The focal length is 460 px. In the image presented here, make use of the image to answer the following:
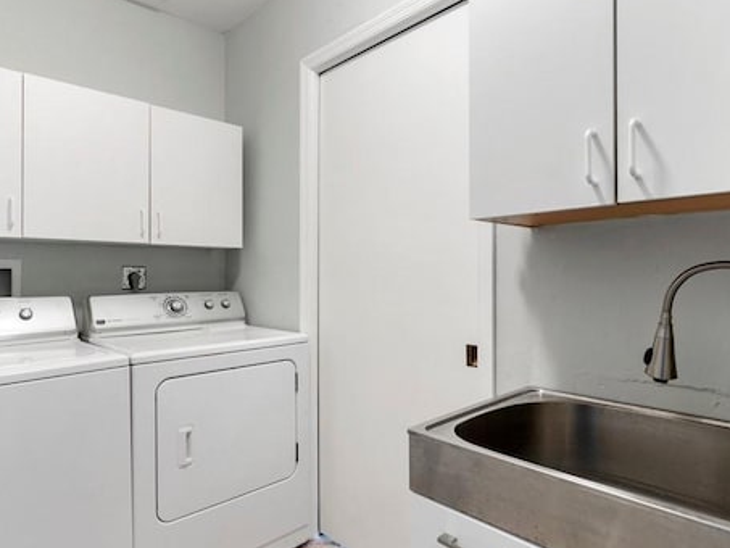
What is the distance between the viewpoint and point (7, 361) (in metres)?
1.48

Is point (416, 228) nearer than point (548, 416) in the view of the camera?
No

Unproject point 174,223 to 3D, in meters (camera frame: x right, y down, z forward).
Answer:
(-0.93, -0.25, 2.19)

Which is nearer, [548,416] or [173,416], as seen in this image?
[548,416]

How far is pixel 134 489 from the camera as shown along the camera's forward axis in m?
1.60

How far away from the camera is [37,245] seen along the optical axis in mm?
2084

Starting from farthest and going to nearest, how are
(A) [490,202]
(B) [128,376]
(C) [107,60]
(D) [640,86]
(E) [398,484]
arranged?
(C) [107,60]
(E) [398,484]
(B) [128,376]
(A) [490,202]
(D) [640,86]

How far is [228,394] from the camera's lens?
1.86 m

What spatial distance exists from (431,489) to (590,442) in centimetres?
53

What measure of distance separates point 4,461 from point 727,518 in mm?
1926

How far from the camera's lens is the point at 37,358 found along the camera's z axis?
1541 millimetres

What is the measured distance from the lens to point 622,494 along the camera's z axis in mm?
820

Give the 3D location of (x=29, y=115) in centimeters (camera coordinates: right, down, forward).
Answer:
(-133, -63, 175)

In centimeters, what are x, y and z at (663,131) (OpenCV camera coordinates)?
(58, -28, 96)

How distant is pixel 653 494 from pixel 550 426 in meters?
0.27

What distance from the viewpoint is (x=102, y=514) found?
1.52 m

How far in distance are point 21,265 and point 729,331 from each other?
260 centimetres

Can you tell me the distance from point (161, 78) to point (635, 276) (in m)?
2.47

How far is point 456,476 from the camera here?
1.03m

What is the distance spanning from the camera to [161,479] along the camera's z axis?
5.45 feet

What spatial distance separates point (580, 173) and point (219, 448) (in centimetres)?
160

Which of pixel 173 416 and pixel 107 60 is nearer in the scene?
pixel 173 416

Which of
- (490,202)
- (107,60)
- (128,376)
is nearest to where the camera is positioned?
(490,202)
